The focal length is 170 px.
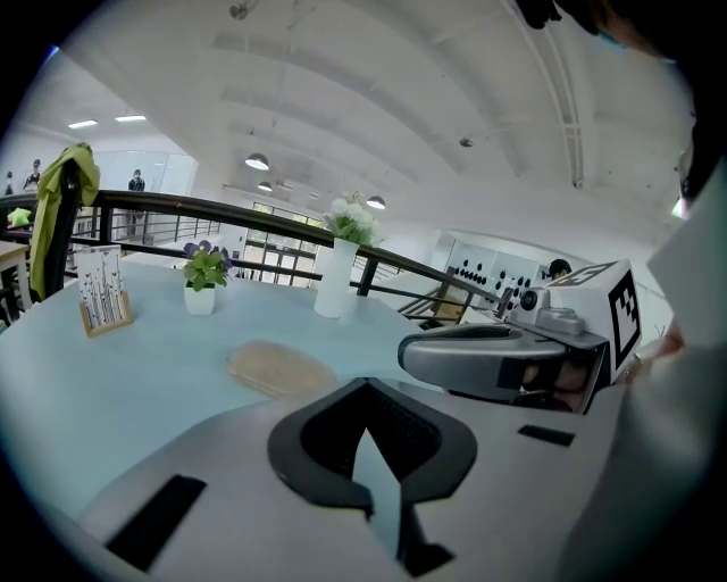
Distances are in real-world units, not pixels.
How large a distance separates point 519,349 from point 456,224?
4.591 m

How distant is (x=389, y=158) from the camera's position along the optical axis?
337.8 centimetres

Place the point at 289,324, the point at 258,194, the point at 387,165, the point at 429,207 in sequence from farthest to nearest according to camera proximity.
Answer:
the point at 258,194 > the point at 429,207 > the point at 387,165 > the point at 289,324

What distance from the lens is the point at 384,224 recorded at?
5.393 metres

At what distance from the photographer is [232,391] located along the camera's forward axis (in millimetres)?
184

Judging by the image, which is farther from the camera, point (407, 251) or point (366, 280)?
point (407, 251)

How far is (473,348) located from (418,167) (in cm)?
465.5

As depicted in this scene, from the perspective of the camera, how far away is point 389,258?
961mm

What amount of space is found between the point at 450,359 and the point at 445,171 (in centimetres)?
464.8

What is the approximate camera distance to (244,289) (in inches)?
19.43

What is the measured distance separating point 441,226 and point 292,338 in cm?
463.5

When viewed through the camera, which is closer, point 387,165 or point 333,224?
point 333,224

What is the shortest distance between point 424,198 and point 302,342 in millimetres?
5112

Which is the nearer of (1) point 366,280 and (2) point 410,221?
(1) point 366,280

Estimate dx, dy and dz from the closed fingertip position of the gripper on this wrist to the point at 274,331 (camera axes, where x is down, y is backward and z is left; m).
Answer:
(0.031, -0.245, 0.206)

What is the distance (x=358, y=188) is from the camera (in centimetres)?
475.0

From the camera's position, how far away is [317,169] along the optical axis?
4.022 m

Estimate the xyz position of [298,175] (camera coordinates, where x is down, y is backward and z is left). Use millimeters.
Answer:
(-3445, -4249, 1883)

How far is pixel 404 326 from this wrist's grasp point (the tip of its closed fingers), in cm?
57.1

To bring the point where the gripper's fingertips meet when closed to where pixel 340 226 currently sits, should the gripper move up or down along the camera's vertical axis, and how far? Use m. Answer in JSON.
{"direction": "up", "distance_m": 0.226}

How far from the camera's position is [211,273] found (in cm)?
27.9

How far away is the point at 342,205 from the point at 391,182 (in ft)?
15.973

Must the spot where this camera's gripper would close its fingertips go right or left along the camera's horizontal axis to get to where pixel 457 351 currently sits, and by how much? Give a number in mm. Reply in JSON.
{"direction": "right", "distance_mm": 44}

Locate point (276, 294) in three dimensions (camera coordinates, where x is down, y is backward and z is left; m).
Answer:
(0.004, -0.545, 0.292)

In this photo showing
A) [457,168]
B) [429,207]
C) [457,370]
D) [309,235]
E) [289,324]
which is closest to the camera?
[457,370]

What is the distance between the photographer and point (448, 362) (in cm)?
8.7

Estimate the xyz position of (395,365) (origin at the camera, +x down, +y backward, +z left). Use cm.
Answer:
(17.0, -38.4, -7.8)
